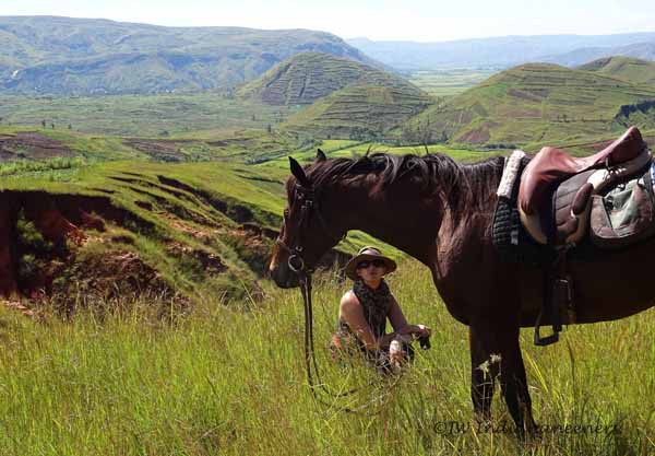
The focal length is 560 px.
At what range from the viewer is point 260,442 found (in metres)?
3.09

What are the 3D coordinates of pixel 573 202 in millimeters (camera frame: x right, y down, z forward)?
(1326, -135, 3021)

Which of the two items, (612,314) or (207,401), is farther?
(207,401)

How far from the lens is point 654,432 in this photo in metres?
3.04

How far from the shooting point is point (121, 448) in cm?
326

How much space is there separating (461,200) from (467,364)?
1.50 meters

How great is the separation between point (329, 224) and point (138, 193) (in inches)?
384

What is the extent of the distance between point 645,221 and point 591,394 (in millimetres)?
1103

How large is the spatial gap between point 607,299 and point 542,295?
33 cm

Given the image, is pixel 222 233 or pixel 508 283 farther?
pixel 222 233

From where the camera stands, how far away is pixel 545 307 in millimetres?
3148

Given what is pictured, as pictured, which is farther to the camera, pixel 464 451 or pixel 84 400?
pixel 84 400

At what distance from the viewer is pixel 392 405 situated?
3125 millimetres

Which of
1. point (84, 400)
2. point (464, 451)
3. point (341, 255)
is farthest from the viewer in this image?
point (341, 255)

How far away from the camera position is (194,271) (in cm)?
1134

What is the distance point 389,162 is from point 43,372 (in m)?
3.23

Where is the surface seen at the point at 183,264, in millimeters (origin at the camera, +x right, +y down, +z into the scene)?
(-2887, 724, 11281)

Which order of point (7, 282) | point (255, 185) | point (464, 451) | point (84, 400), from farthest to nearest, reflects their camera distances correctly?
point (255, 185)
point (7, 282)
point (84, 400)
point (464, 451)

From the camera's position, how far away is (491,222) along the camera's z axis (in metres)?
3.24

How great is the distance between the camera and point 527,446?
2.77 m

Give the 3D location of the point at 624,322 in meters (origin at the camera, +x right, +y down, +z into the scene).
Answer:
(2.57, 0.81, 4.85)

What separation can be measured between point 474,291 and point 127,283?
8.04 meters

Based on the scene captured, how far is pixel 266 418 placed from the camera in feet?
10.8
